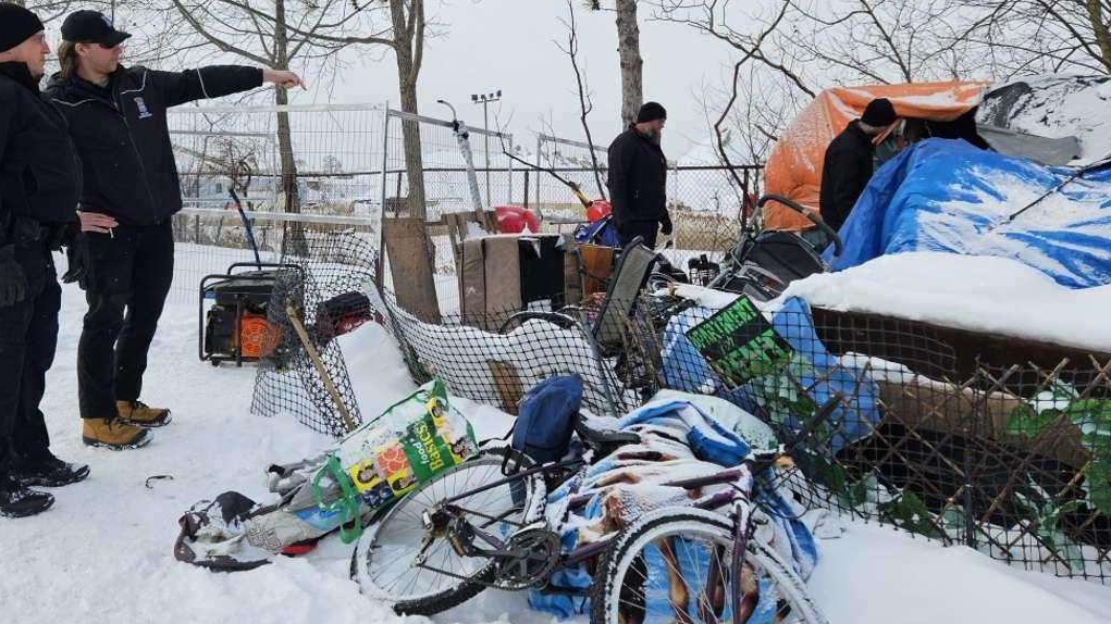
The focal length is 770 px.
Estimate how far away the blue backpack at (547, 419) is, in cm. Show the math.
Edges: (565, 374), (539, 463)
Actual size: about 30.2 cm
Apparent size = sqrt((565 - 539)^2 + (463 - 374)^2) = 93 px
Distance = focal length * actual size / apparent size = 770 * 30.2 / 93 = 250.0 cm
